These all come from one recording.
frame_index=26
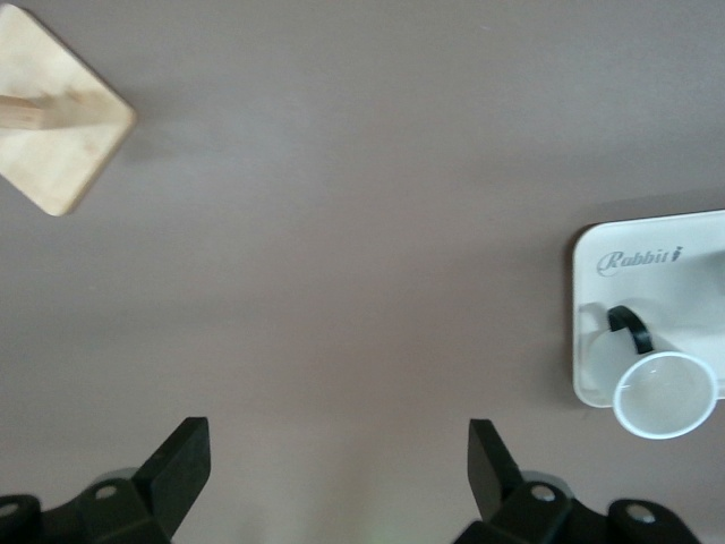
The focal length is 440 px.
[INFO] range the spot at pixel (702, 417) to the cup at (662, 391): 2.2 in
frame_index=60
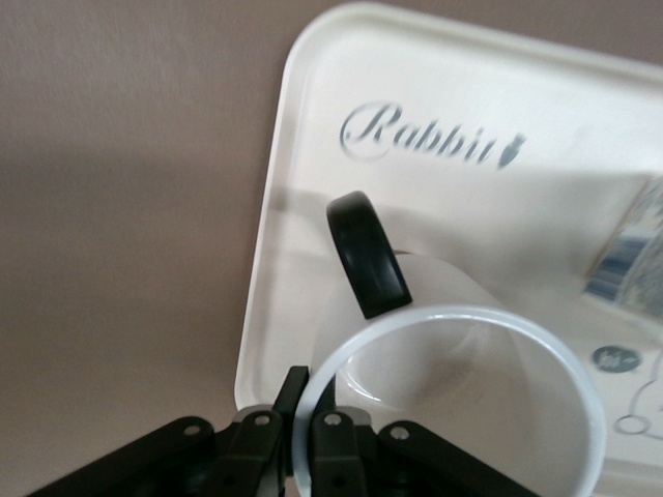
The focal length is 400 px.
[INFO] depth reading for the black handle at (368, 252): 4.8 in
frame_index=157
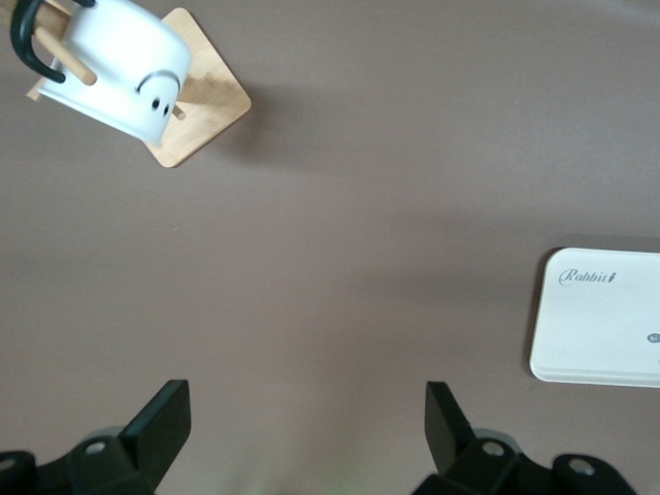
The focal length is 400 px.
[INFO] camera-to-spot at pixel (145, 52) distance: 11.9 in
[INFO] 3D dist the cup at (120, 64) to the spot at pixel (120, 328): 18.4 in
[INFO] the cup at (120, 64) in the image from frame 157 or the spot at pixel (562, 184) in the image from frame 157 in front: the cup at (120, 64) in the image from frame 157
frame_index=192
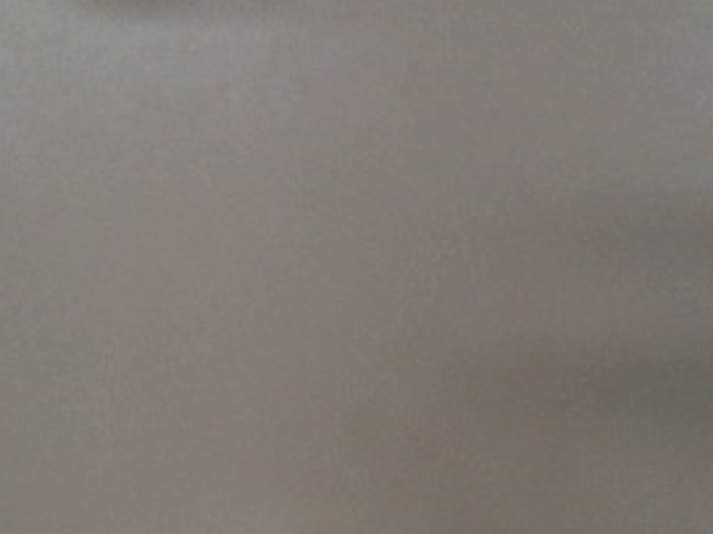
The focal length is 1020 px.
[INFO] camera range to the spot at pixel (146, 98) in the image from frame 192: 24.3 in
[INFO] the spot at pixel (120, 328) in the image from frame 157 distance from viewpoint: 25.0 in
